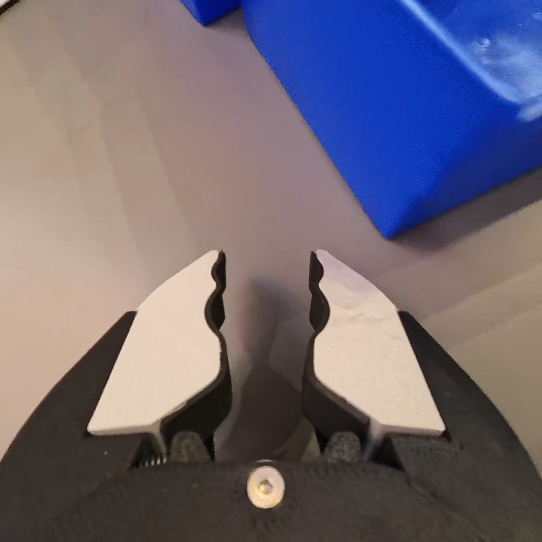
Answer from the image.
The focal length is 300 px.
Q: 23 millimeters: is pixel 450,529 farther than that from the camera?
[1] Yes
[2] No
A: 1
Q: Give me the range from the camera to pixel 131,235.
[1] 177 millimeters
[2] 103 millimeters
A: 1
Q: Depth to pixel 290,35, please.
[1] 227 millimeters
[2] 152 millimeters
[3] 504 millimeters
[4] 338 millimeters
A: 2
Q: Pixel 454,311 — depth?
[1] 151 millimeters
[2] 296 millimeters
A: 1
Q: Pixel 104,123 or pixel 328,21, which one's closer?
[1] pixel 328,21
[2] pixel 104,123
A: 1
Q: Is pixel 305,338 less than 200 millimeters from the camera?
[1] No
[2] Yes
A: 2
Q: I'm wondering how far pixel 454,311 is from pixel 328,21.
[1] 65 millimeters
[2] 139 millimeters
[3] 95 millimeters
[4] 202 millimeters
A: 2
